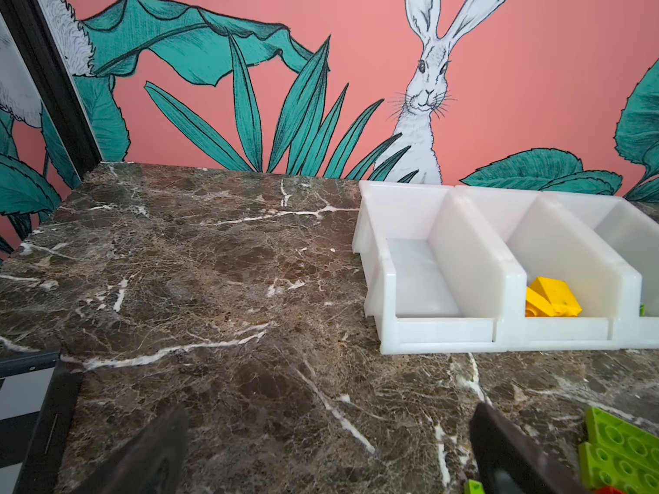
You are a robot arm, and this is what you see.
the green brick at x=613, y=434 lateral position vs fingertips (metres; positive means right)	0.240
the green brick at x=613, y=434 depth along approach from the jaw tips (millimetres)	90
